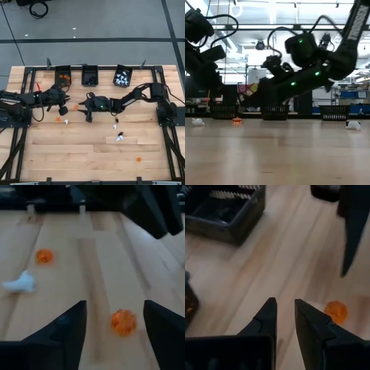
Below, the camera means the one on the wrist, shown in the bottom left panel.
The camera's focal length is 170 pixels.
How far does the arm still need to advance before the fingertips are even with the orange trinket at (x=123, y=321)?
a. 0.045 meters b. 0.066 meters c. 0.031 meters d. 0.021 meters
c
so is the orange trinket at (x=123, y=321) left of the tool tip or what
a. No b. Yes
a
